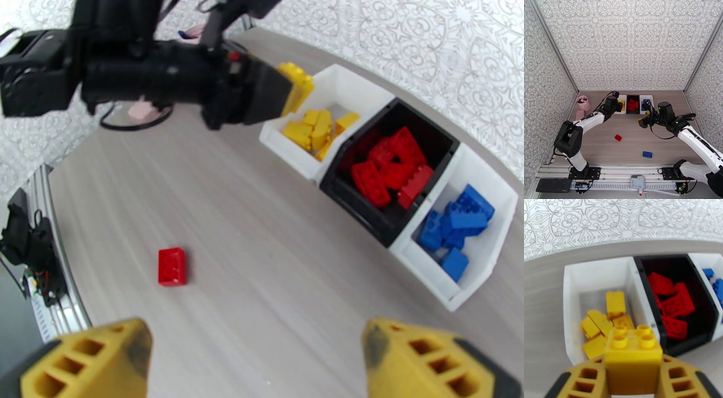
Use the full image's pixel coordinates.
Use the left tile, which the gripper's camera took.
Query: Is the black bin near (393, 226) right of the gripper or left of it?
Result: right
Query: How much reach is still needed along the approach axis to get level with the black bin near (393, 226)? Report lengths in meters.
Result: 0.184
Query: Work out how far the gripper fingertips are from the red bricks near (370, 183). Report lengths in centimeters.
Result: 30.6
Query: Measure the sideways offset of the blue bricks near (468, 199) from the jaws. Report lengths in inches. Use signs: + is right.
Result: 11.6
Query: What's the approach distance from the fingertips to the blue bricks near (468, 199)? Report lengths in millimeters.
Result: 208
